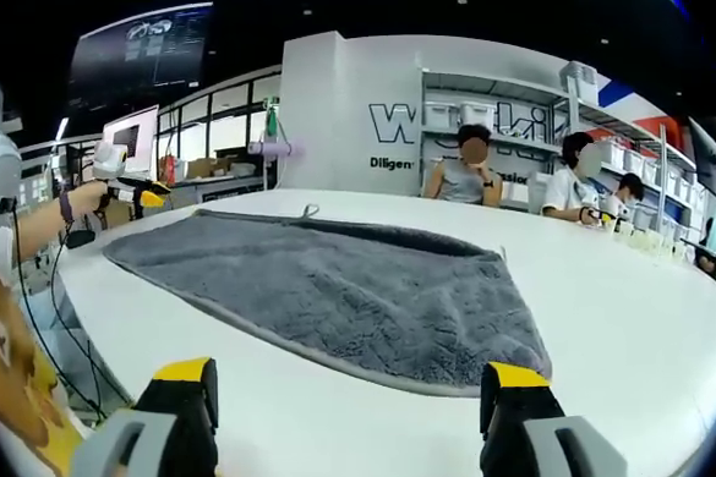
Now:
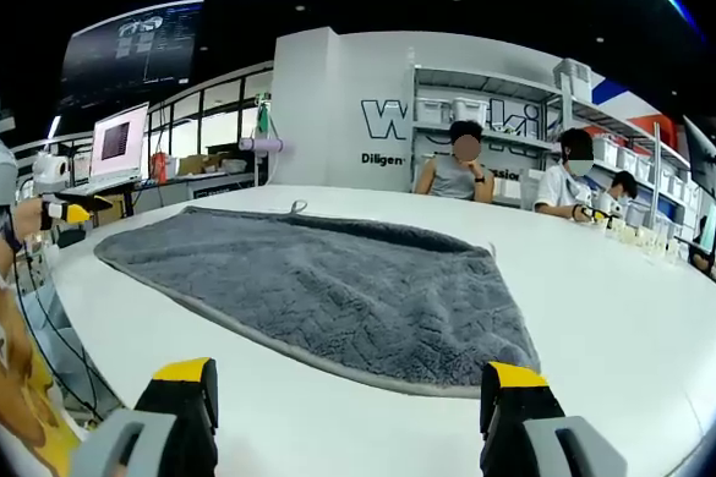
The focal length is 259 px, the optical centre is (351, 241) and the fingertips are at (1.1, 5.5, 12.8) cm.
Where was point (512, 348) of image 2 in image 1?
[524, 350]
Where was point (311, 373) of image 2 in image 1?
[327, 374]
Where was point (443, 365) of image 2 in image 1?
[459, 366]
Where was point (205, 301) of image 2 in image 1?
[218, 303]
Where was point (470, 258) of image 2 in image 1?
[482, 262]
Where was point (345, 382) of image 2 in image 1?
[362, 383]
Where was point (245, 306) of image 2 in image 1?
[260, 308]
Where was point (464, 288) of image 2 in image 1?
[476, 291]
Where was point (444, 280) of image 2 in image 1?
[457, 283]
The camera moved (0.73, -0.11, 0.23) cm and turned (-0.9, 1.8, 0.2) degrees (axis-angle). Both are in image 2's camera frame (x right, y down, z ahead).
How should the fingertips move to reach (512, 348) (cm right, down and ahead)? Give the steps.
In image 1: (524, 350)
Lens distortion: too large to triangulate
Estimated depth ≈ 16.3 cm
Right of the camera ≈ 12.8 cm
Down from the camera ≈ 8.5 cm
From the fingertips = (right, down, depth) − fingertips = (12.8, 8.5, 16.3) − (1.1, 5.5, 12.8) = (11.7, 3.0, 3.5) cm
If I closed now, would that point be between the fingertips? no
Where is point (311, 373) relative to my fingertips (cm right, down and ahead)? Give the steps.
In image 1: (327, 374)
Lens distortion: too large to triangulate
Estimated depth ≈ 16.4 cm
Right of the camera ≈ -2.8 cm
Down from the camera ≈ 9.3 cm
From the fingertips = (right, down, depth) − fingertips = (-2.8, 9.3, 16.4) − (1.1, 5.5, 12.8) = (-3.9, 3.8, 3.6) cm
If I closed now, would that point be between the fingertips? no
